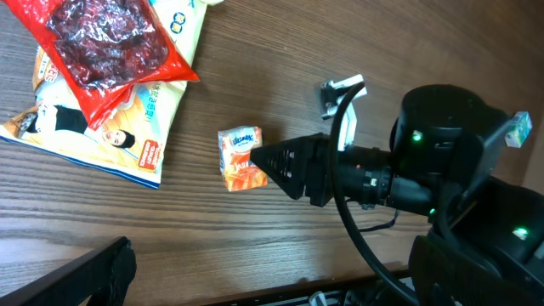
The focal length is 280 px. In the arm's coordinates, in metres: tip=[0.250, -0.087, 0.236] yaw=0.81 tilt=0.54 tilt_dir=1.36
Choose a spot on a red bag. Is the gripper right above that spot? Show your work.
Red bag: at (103, 38)
Where the gripper would land: (170, 146)
Gap right in the picture ≈ -0.054 m
Gap up in the picture ≈ 0.100 m
Picture right, in the arm's axes = (cos(yaw), sin(yaw)) = (cos(0.81), sin(0.81)) = (0.689, 0.724)
Picture up, in the arm's axes = (-sin(yaw), cos(yaw)) = (-0.724, 0.689)
Move = gap right × picture right + gap up × picture up = -0.054 × (0.689, 0.724) + 0.100 × (-0.724, 0.689) = (-0.110, 0.030) m
New position = tip + move = (0.250, -0.087) + (-0.110, 0.030) = (0.140, -0.057) m
Length of the move = √((-0.110)² + 0.030²) = 0.114 m
Lined up (within 0.02 m)? 0.114 ≥ 0.02, so no
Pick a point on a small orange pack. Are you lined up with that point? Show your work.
Small orange pack: at (244, 177)
Where the gripper would land: (170, 146)
Gap right in the picture ≈ 0.080 m
Gap up in the picture ≈ -0.039 m
Picture right, in the arm's axes = (cos(yaw), sin(yaw)) = (cos(0.81), sin(0.81)) = (0.689, 0.724)
Picture up, in the arm's axes = (-sin(yaw), cos(yaw)) = (-0.724, 0.689)
Move = gap right × picture right + gap up × picture up = 0.080 × (0.689, 0.724) + (-0.039) × (-0.724, 0.689) = (0.083, 0.031) m
New position = tip + move = (0.250, -0.087) + (0.083, 0.031) = (0.333, -0.056) m
Length of the move = √(0.083² + 0.031²) = 0.089 m
Lined up (within 0.02 m)? 0.089 ≥ 0.02, so no
